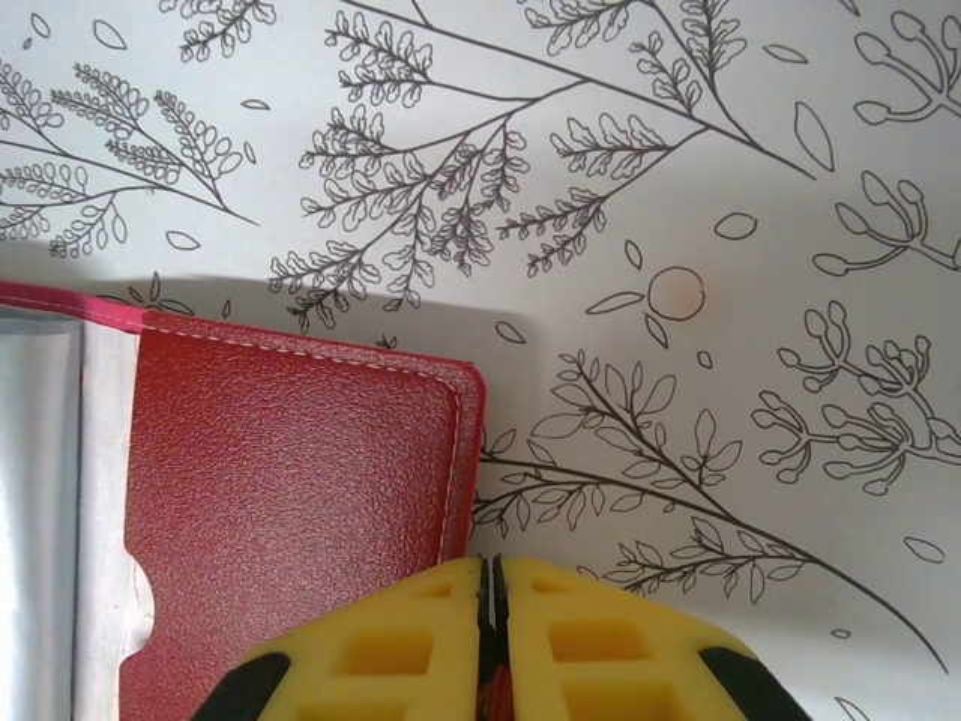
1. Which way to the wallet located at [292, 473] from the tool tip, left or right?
left
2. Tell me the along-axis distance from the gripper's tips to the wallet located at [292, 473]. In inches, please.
0.6
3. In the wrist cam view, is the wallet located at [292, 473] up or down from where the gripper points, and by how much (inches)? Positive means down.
-0.4
